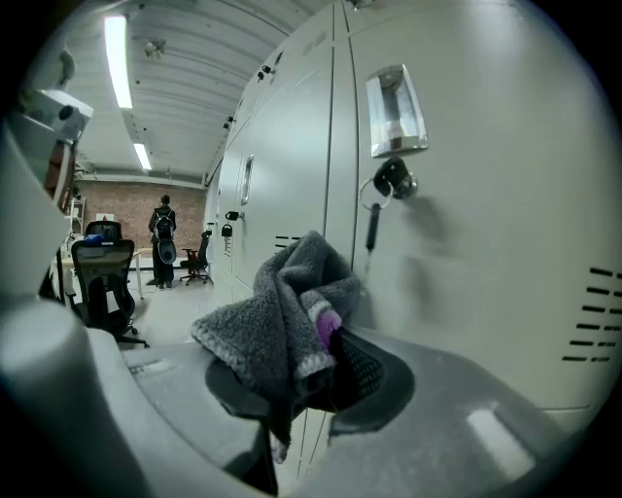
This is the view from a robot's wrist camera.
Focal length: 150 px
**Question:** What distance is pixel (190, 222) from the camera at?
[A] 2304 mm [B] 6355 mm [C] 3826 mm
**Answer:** [C] 3826 mm

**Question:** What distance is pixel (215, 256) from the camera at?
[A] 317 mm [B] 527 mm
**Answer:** [B] 527 mm

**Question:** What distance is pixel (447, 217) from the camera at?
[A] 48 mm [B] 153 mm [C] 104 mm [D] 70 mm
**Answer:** [D] 70 mm

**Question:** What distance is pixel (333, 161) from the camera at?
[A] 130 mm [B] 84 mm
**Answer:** [A] 130 mm

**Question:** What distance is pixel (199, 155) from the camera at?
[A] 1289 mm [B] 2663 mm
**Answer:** [B] 2663 mm

